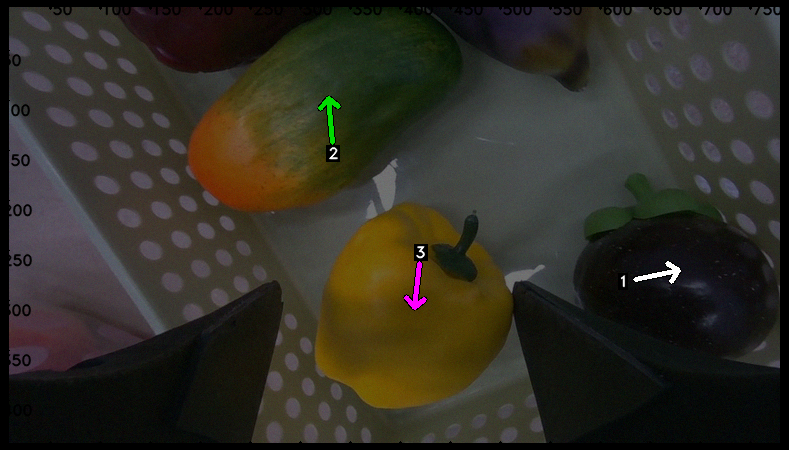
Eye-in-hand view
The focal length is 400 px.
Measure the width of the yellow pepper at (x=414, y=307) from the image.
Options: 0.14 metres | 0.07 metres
0.07 metres
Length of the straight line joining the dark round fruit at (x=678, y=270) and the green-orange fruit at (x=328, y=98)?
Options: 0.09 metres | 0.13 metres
0.13 metres
